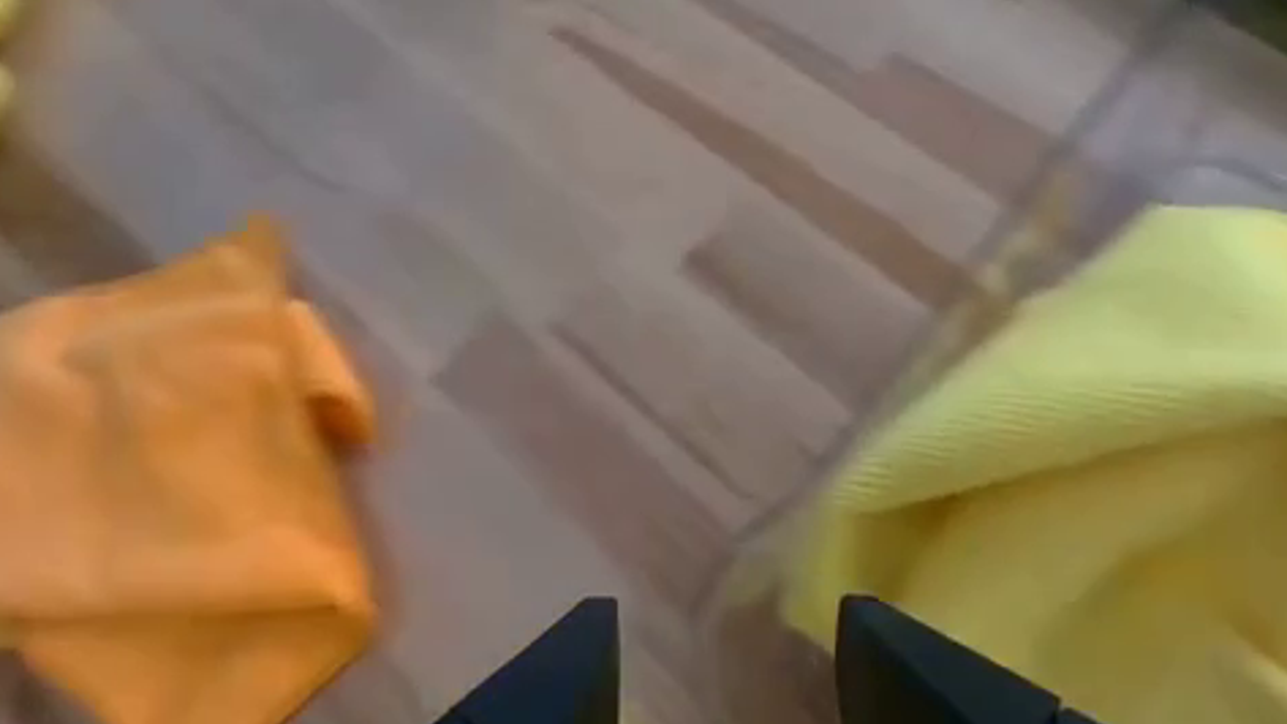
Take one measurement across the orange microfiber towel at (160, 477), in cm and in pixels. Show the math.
Actual span ≈ 18.3 cm
Endpoints: (52, 682), (281, 252)
Span in the image = √((281 - 52)² + (682 - 252)²) = 487 px
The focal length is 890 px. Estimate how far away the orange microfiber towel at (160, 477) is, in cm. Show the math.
Distance = focal length · actual span / span in the image = 890 · 18.3 / 487 = 33.4 cm
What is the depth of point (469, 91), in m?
0.360
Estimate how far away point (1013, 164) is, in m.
0.304
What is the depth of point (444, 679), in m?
0.307
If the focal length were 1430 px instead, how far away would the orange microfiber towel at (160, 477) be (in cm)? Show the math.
Distance = focal length · actual span / span in the image = 1430 · 18.3 / 487 = 53.7 cm
